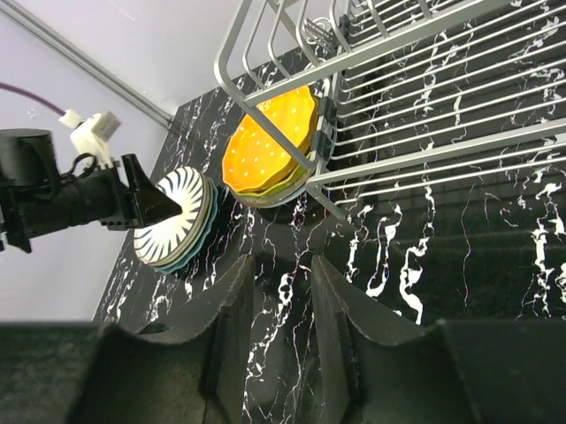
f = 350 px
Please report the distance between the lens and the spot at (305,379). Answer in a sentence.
The spot at (305,379) is at a depth of 39.4 cm.

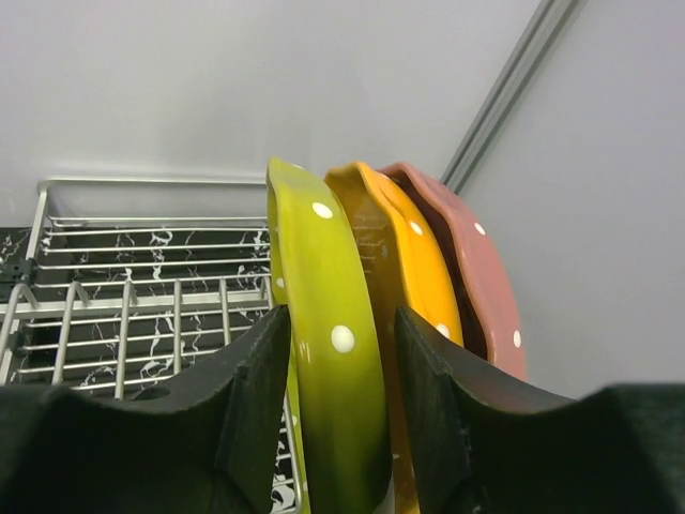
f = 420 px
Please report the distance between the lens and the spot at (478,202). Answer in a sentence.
The spot at (478,202) is at a depth of 57.5 cm.

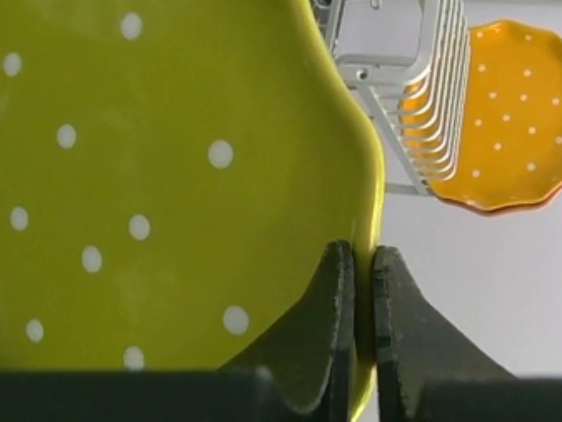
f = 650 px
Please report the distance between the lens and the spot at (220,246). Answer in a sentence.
The spot at (220,246) is at a depth of 17.5 cm.

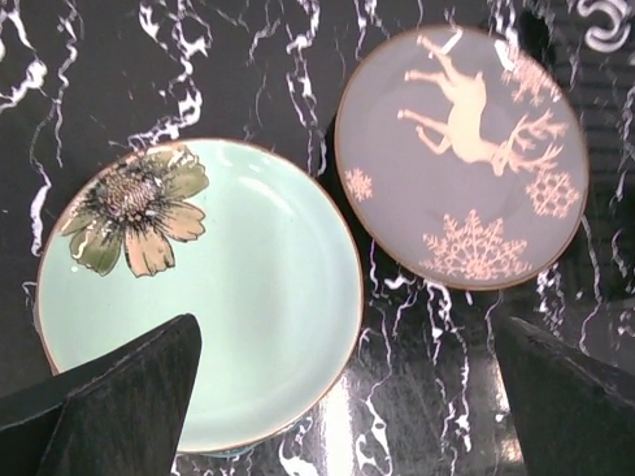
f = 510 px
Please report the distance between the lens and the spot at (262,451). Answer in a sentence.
The spot at (262,451) is at a depth of 34.4 cm.

